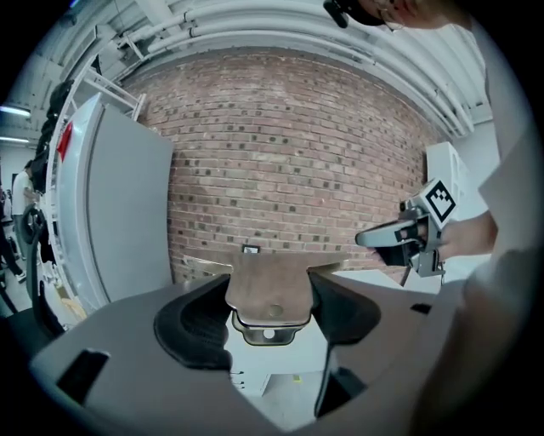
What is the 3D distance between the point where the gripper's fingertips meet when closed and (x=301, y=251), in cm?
75.3

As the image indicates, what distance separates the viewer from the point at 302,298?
69 mm

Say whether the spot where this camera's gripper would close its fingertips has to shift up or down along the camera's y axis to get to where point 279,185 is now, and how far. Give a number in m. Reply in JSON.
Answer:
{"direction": "up", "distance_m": 0.236}

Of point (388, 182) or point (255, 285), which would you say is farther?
point (388, 182)

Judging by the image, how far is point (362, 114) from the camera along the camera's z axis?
703mm

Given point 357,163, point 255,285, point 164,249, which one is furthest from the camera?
point 357,163

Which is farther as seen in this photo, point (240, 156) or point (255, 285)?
point (240, 156)

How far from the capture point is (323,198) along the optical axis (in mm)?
775

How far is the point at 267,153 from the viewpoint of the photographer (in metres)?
0.731

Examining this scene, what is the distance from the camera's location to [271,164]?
2.431ft

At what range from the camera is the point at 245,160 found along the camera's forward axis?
2.406 ft

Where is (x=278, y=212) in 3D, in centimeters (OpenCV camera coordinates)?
(4.4, -1.9, 77.9)

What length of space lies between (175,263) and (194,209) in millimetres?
457

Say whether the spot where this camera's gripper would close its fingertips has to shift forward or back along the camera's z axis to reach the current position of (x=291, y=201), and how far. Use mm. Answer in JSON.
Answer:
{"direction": "forward", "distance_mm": 662}

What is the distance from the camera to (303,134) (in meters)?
0.720

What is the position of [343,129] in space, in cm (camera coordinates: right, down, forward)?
(50.0, -59.0, 71.8)

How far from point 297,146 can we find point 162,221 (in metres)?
0.962

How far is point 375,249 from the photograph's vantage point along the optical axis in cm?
20.1

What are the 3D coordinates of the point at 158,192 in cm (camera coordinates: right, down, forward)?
(-64.9, -13.0, 59.4)

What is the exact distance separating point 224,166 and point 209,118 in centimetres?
37.0

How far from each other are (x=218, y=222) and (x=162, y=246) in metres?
0.402

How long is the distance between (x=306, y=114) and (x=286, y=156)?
13.26 inches

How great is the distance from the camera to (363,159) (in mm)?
748

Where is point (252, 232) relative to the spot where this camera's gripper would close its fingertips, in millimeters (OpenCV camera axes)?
(-128, 55, 680)

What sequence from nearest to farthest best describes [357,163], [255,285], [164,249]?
[255,285] < [164,249] < [357,163]

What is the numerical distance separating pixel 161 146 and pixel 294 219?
2.950 ft

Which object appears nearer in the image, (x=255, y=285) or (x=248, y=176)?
(x=255, y=285)
